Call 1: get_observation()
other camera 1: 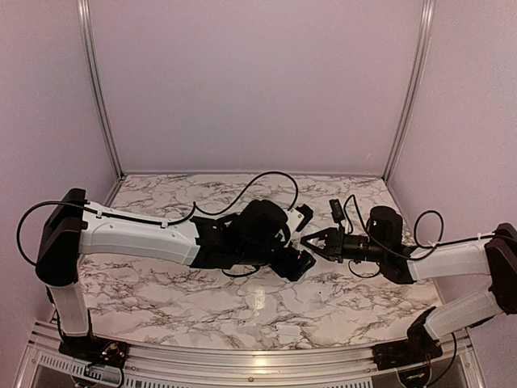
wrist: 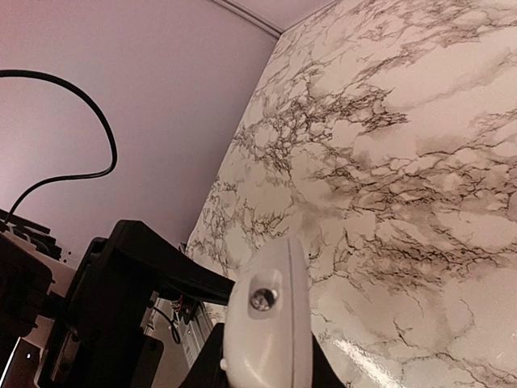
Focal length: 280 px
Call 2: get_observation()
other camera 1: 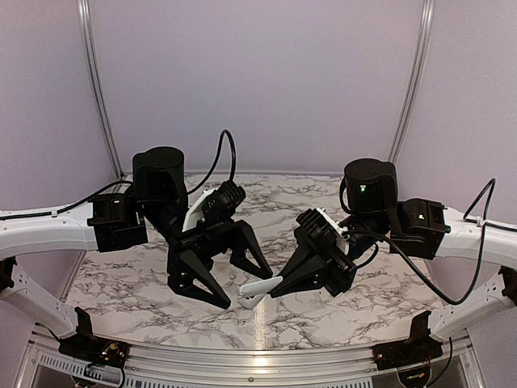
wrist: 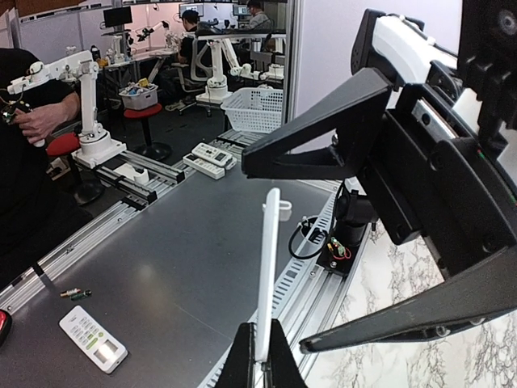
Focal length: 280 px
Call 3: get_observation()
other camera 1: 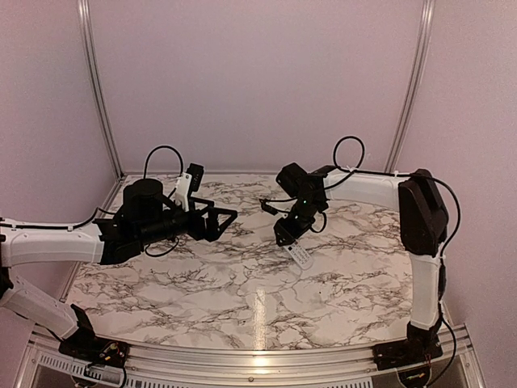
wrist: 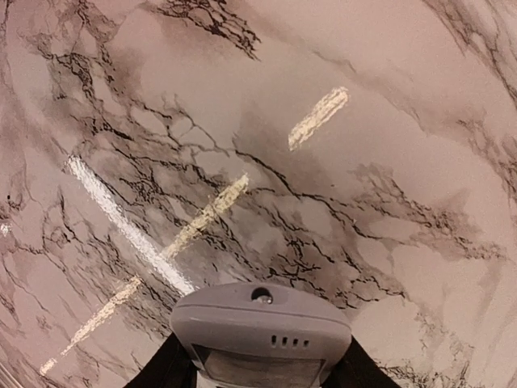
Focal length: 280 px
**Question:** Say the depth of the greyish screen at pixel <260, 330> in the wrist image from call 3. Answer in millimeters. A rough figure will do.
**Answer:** 58

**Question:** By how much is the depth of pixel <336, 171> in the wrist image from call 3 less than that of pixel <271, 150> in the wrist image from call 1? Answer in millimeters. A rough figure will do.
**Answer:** 383

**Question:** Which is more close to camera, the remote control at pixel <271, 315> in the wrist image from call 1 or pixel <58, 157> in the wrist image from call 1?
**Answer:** remote control at pixel <271, 315> in the wrist image from call 1

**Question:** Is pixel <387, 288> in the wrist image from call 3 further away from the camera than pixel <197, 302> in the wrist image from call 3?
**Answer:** yes

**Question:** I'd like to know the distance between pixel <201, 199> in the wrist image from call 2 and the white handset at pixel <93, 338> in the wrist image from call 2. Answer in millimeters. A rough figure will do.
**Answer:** 418

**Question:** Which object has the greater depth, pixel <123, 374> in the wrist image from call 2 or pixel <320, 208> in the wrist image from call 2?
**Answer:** pixel <320, 208> in the wrist image from call 2

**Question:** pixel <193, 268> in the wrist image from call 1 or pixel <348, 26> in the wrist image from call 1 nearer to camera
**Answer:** pixel <193, 268> in the wrist image from call 1

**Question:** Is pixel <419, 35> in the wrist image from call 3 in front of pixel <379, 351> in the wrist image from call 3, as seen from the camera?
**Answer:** yes

